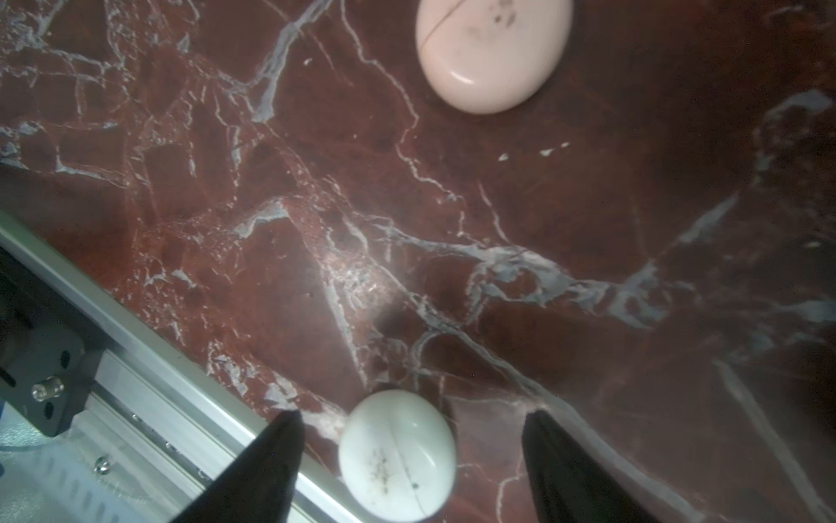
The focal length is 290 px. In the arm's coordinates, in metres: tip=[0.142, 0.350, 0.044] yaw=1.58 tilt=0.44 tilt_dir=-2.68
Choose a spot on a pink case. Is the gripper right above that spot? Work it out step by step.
Pink case: at (493, 54)
Spot straight below the gripper: (428, 374)
Offset right in the picture ≈ 0.023 m
Offset up in the picture ≈ 0.110 m
Picture right, in the arm's axes = (cos(yaw), sin(yaw)) = (cos(1.58), sin(1.58)) = (-0.009, 1.000)
Picture up, in the arm's axes = (-sin(yaw), cos(yaw)) = (-1.000, -0.009)
Move = offset right · picture right + offset up · picture up = 0.023 · (-0.009, 1.000) + 0.110 · (-1.000, -0.009) = (-0.110, 0.022) m
New position = tip + move = (0.142, 0.350) + (-0.110, 0.022) = (0.032, 0.372) m
Distance to move = √((-0.110)² + 0.022²) = 0.112 m
Lined up (within 0.02 m)? 0.112 ≥ 0.02, so no
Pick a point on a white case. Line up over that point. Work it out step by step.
White case: at (398, 455)
Spot straight below the gripper: (428, 374)
Offset right in the picture ≈ -0.008 m
Offset up in the picture ≈ -0.022 m
Picture right, in the arm's axes = (cos(yaw), sin(yaw)) = (cos(1.58), sin(1.58)) = (-0.009, 1.000)
Picture up, in the arm's axes = (-sin(yaw), cos(yaw)) = (-1.000, -0.009)
Move = offset right · picture right + offset up · picture up = -0.008 · (-0.009, 1.000) + (-0.022) · (-1.000, -0.009) = (0.022, -0.008) m
New position = tip + move = (0.142, 0.350) + (0.022, -0.008) = (0.164, 0.342) m
Distance to move = √(0.022² + (-0.008)²) = 0.023 m
Lined up before the move (within 0.02 m)? 0.023 ≥ 0.02, so no
